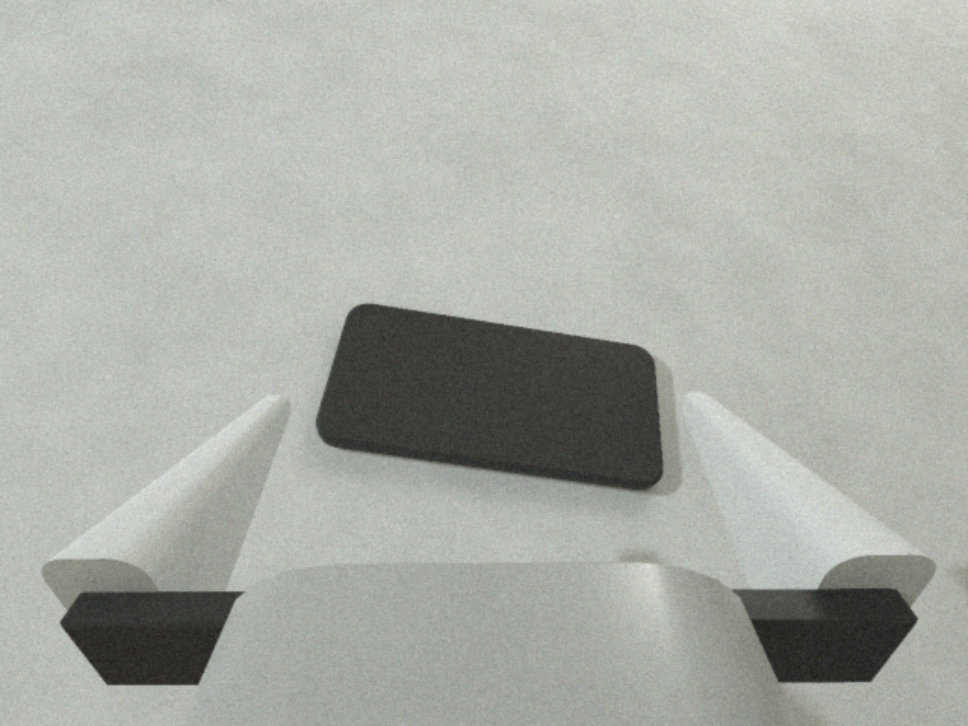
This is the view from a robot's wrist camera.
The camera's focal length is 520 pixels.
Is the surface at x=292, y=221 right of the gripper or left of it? left
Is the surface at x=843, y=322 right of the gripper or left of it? right
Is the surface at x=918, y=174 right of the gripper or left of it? right
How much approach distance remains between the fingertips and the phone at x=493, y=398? 7.4 centimetres
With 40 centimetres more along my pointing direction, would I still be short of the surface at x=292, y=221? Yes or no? no
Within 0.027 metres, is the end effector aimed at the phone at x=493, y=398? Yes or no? no
